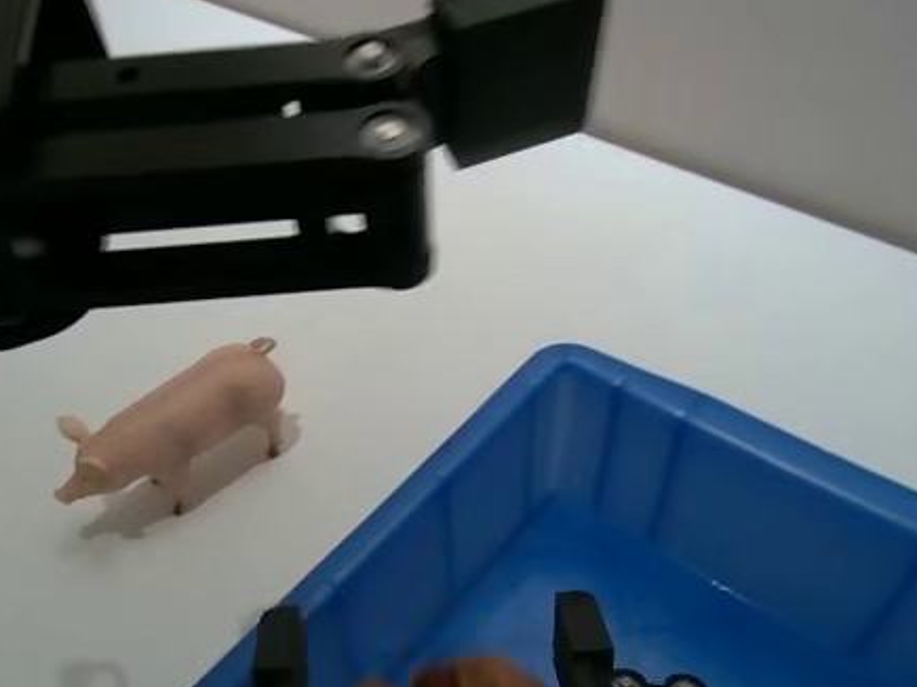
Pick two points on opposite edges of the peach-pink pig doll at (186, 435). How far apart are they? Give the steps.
Actual span ≈ 9.2 cm
Opposite edges: (55, 495), (284, 392)
Span in the image = √((284 - 55)² + (495 - 392)²) = 251 px
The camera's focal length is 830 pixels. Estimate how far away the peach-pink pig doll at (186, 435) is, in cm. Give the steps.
Distance from the camera = focal length × actual span / span in the image = 830 × 9.2 / 251 = 30.4 cm
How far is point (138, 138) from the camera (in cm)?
7.8
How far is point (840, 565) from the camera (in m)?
0.246
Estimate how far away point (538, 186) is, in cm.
46.9
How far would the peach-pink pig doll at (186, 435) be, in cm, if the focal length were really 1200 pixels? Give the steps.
Distance from the camera = focal length × actual span / span in the image = 1200 × 9.2 / 251 = 44.0 cm
